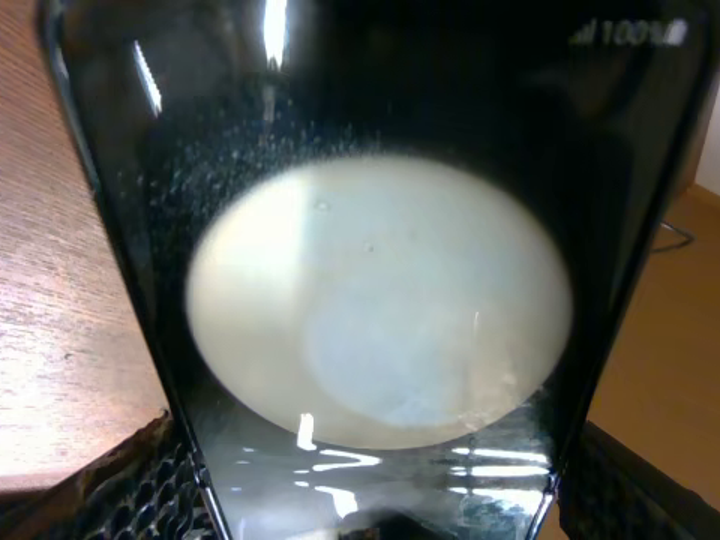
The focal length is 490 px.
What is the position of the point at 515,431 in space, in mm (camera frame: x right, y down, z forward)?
(26, 27, 80)

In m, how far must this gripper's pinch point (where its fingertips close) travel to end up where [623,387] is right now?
0.86

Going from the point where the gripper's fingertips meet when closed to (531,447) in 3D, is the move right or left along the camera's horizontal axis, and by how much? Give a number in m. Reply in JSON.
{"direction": "right", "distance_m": 0.025}

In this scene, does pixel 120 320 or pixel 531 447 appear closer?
pixel 531 447

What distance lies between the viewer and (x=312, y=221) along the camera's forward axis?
64 mm

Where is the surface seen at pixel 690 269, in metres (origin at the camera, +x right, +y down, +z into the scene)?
(0.593, -0.001, 0.836)

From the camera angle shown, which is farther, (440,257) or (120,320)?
(120,320)

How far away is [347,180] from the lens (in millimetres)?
61

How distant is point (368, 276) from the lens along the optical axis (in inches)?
2.66

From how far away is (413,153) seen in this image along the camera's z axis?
5.9 centimetres

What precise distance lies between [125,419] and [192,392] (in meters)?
0.31

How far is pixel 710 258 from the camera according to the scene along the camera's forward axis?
0.83 meters

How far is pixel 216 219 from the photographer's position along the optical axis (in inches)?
2.53

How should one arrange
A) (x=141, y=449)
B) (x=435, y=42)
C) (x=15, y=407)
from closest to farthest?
(x=435, y=42)
(x=141, y=449)
(x=15, y=407)

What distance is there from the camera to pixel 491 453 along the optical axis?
0.08 m

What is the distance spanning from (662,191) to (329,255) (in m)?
0.04

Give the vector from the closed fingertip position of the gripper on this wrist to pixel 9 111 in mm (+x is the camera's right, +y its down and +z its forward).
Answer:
(-138, -94, 96)

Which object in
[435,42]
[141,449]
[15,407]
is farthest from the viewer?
[15,407]

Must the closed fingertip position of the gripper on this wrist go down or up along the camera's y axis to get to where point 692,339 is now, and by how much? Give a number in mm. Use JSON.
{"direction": "down", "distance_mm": 84}

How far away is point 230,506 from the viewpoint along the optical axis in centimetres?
8.9

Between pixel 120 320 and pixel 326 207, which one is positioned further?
pixel 120 320

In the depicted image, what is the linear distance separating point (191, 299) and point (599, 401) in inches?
35.47

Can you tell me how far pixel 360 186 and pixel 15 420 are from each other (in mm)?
316

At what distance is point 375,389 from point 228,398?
23 millimetres

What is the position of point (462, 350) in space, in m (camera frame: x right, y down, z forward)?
(0.016, 0.012, 0.073)

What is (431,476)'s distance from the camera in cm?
8.6

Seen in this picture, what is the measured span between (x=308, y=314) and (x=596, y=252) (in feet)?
0.13
